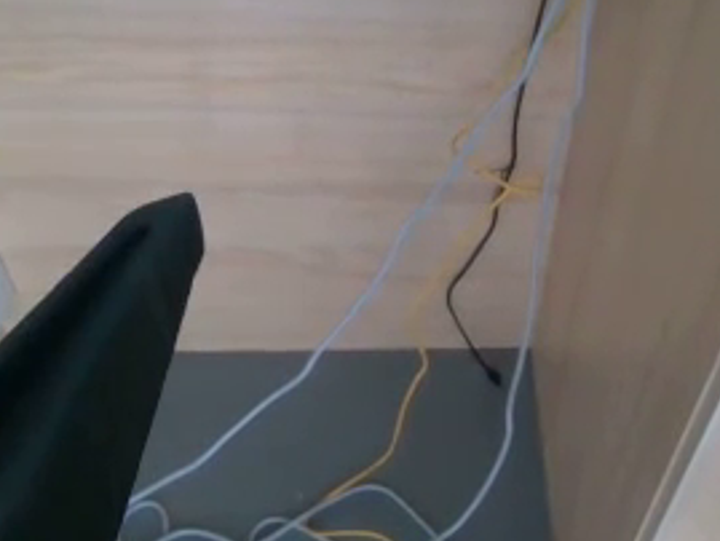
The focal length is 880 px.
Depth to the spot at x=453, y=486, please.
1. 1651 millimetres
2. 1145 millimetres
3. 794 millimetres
2. 1145 millimetres
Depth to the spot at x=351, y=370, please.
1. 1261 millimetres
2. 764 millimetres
1. 1261 millimetres
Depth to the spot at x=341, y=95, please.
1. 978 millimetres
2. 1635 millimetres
1. 978 millimetres
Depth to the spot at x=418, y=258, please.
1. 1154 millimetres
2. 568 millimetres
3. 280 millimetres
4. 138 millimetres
1. 1154 millimetres
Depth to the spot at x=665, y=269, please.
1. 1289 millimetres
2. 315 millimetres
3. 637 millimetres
3. 637 millimetres
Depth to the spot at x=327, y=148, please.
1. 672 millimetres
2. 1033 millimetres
2. 1033 millimetres
